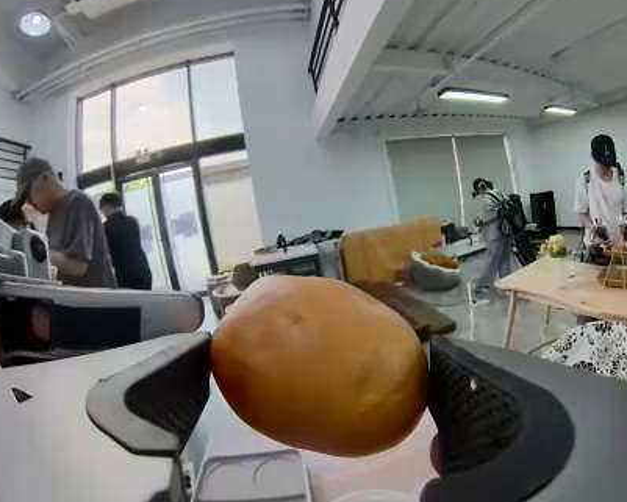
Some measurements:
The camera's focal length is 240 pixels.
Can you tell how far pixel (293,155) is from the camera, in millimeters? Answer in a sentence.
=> Pixel (293,155) is at a depth of 3547 mm.
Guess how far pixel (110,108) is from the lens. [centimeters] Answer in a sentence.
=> From the lens, pixel (110,108) is about 314.9 cm away.
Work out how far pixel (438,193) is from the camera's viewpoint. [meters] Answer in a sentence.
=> Relative to the camera, pixel (438,193) sits at a depth of 4.119 m.
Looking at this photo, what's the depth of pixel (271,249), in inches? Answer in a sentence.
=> Measured from the camera, pixel (271,249) is 110.4 in away.
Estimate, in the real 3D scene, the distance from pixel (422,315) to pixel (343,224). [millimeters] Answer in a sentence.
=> The segment joining pixel (422,315) and pixel (343,224) has a length of 1951 mm.
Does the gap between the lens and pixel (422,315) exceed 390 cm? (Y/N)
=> N
